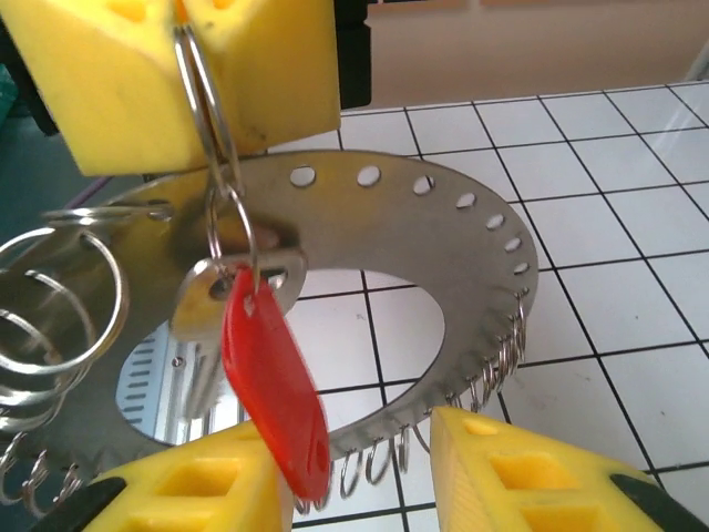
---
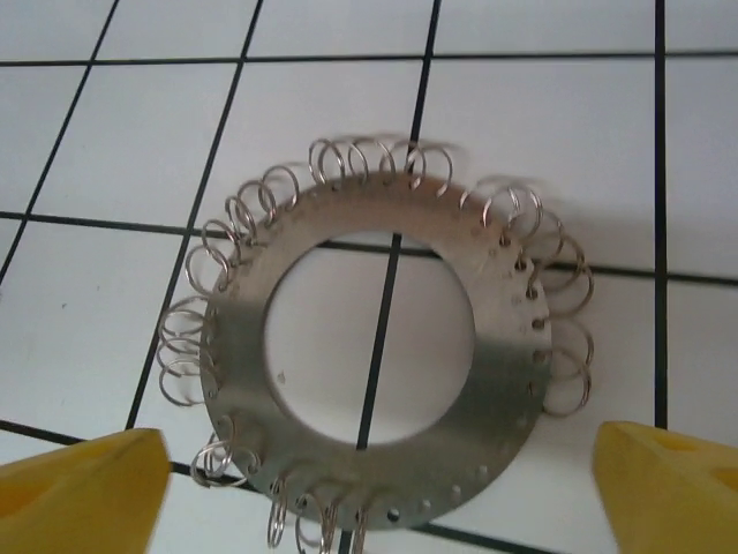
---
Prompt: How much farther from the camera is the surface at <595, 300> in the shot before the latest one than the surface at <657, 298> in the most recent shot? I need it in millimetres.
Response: 269 mm.

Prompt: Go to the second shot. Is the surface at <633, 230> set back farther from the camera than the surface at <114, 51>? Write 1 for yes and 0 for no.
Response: 0

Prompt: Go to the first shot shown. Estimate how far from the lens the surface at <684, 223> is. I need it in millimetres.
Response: 490 mm.

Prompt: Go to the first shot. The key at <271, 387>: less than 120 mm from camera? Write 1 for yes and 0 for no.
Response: 1

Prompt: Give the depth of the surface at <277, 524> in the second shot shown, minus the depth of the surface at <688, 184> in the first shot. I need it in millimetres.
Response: -360 mm.

